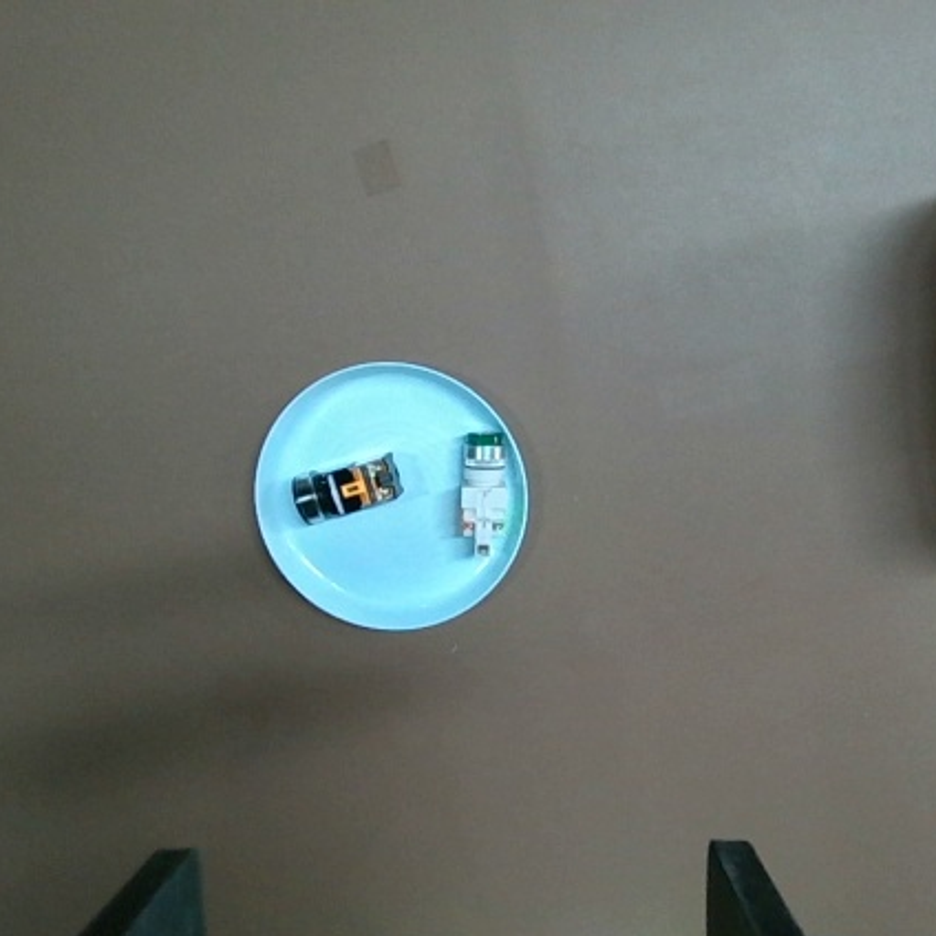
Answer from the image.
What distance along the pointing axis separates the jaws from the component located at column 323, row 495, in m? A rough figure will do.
0.41 m.
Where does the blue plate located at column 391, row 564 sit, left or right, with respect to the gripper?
Left.
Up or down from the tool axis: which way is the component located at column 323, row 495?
Up.
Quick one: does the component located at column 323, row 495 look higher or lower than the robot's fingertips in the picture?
Higher.
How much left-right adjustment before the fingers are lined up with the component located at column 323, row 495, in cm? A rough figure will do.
Left 12 cm.
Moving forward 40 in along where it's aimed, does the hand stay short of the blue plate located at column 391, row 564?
Nope.
